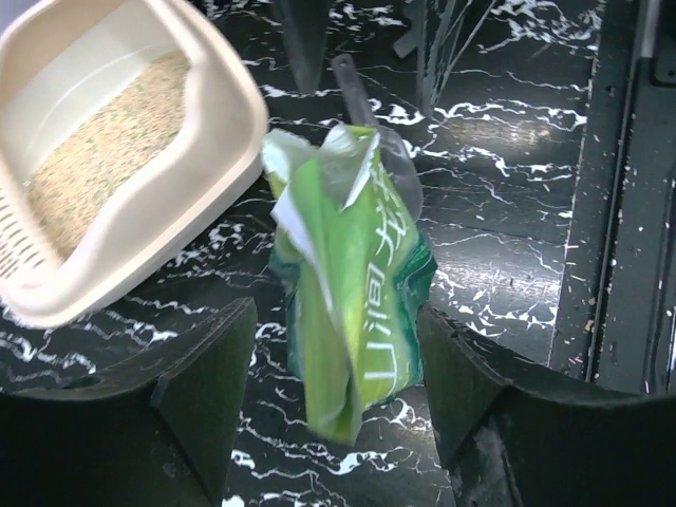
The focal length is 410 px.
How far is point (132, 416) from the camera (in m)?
0.064
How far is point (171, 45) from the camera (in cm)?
52.9
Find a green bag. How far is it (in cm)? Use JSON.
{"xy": [353, 261], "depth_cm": 24.3}
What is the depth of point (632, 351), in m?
0.395
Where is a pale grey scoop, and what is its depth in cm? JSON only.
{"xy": [397, 163], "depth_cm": 46.5}
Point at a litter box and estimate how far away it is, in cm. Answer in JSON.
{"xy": [71, 53], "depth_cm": 47.8}
